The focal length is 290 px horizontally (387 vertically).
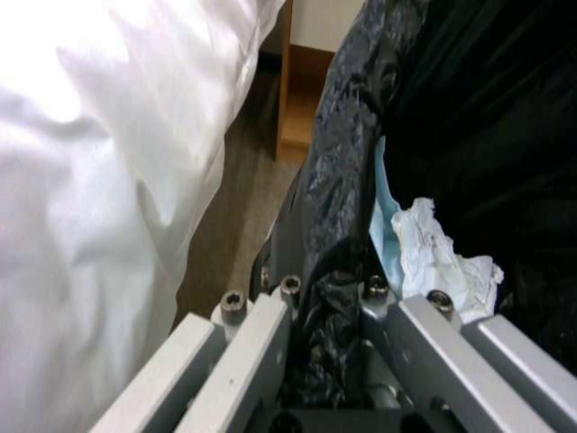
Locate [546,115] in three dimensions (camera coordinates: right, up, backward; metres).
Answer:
(0.165, 0.047, -0.188)

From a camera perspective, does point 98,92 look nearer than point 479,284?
Yes

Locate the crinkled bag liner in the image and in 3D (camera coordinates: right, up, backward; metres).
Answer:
[343, 156], at (0.020, 0.016, -0.109)

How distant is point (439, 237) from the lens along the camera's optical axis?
20.0 centimetres

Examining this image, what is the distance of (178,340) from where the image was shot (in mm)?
78

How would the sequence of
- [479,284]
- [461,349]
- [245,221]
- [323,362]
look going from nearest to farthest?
[461,349]
[323,362]
[479,284]
[245,221]

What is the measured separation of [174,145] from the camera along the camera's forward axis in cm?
18.1

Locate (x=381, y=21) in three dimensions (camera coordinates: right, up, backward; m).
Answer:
(0.038, 0.059, -0.120)

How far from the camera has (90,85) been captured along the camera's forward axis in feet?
0.415

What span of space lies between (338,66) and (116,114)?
0.342 ft

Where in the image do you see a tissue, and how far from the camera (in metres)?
(445, 259), 0.196 metres

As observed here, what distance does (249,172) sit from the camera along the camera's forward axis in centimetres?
81.8

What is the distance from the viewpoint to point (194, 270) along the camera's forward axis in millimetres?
649

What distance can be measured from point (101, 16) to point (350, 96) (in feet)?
0.392

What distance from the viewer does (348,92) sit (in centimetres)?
11.6

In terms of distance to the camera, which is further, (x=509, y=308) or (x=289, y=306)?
(x=509, y=308)

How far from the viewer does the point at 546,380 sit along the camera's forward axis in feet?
0.206

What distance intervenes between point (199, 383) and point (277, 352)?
0.073ft
